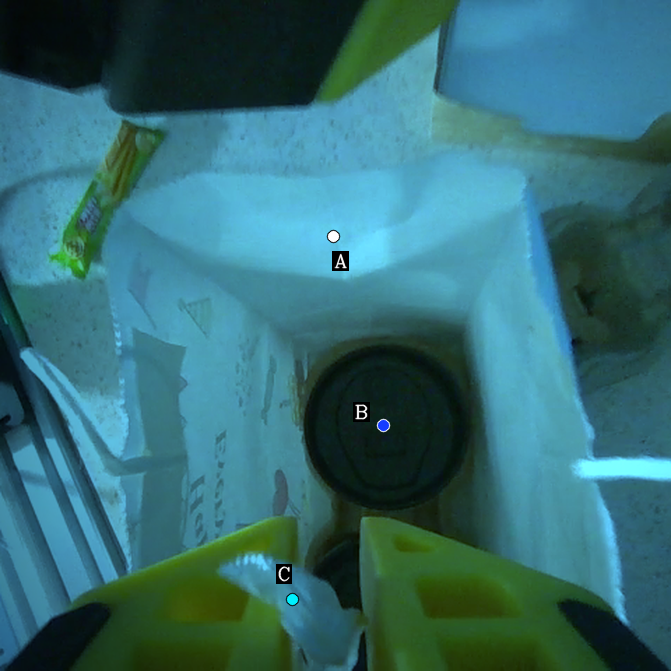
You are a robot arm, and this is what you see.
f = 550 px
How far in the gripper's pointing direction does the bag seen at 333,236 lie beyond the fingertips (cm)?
Around 9.7 cm.
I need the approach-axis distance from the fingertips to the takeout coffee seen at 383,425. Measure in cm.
Around 16.7 cm.
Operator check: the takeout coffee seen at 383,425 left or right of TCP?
Right.
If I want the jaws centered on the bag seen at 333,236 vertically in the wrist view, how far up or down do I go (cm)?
2.6 cm up.
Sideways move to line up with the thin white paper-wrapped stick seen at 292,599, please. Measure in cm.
0.5 cm left.
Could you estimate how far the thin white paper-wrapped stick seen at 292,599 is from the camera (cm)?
Around 6.8 cm.
